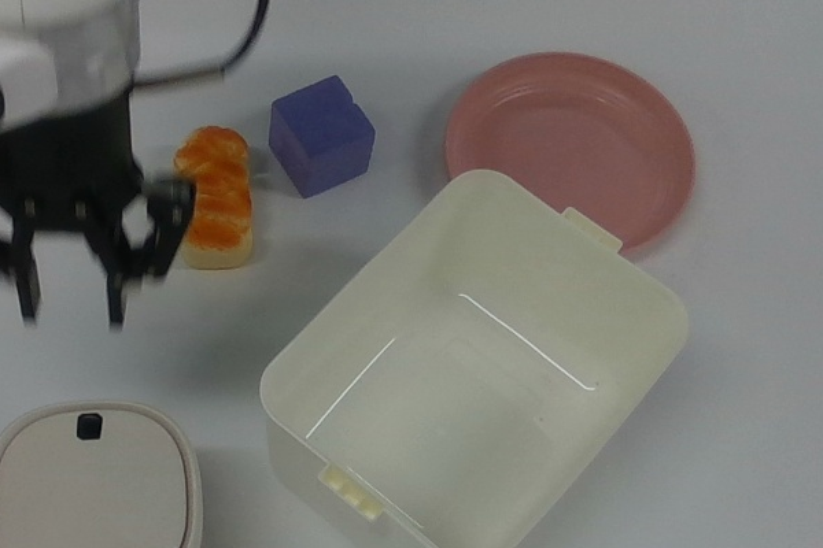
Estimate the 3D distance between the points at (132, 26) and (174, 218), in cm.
11.3
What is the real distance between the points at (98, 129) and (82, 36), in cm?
5.9
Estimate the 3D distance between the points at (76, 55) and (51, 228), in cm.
13.6
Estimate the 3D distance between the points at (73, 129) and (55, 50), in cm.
5.0
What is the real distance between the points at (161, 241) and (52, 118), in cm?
10.5
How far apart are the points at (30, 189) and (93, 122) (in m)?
0.05
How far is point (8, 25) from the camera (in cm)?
49.4
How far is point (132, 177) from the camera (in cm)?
61.7
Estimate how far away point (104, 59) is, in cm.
52.4
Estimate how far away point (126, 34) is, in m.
0.53
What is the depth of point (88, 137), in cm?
55.7
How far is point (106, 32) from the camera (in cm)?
51.3
